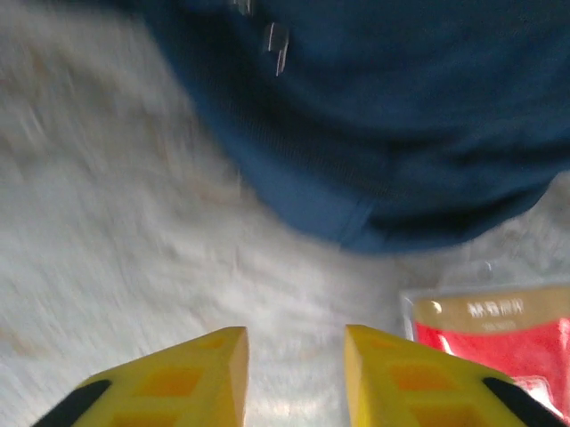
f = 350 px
Which is closer to where the photo was taken from, the surface at [211, 371] or the surface at [520, 326]?
a: the surface at [520, 326]
b: the surface at [211, 371]
b
Which is closer to where the photo was taken from, the surface at [186, 205] or the surface at [344, 253]?
a: the surface at [344, 253]
b: the surface at [186, 205]
b
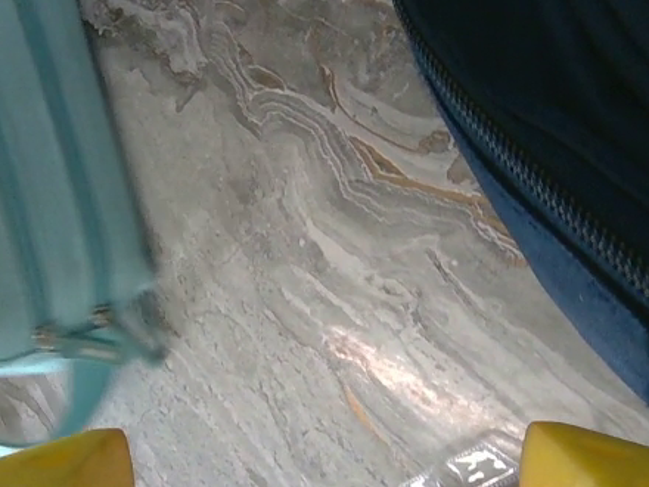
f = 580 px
Which is closer to where the photo was taken from, the surface at [345, 90] or the surface at [8, 362]?
a: the surface at [8, 362]
b: the surface at [345, 90]
b
Which is closer to where the photo was taken from, the surface at [214, 375] or the surface at [643, 58]?
a: the surface at [214, 375]
b: the surface at [643, 58]
b
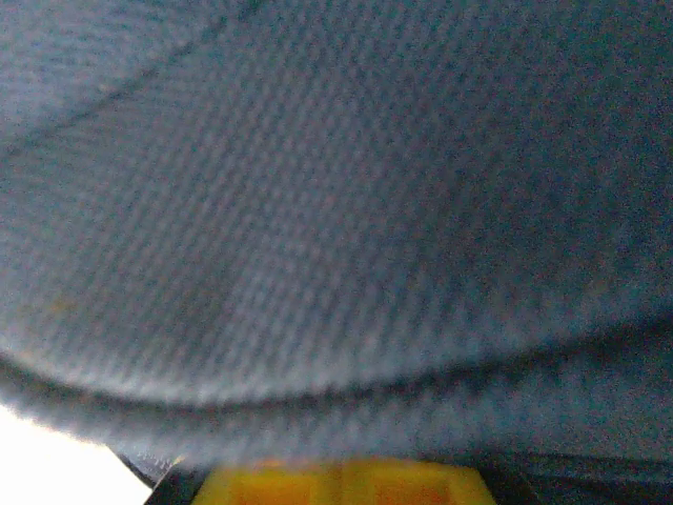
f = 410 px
Which is closer to where the photo was taken from, the surface at [259, 479] or the surface at [39, 473]?
a: the surface at [39, 473]
b: the surface at [259, 479]
b
